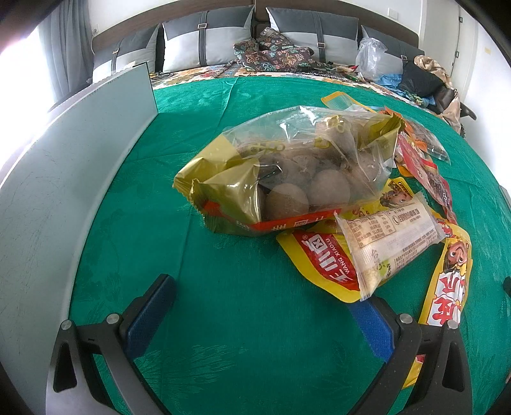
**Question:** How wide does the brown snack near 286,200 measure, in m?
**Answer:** Around 0.020 m.

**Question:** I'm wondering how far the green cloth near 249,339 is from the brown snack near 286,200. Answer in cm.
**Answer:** Around 8.0 cm.

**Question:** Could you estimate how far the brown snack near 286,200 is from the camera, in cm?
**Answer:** Around 9.3 cm.

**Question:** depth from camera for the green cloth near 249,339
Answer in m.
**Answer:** Around 0.098 m.

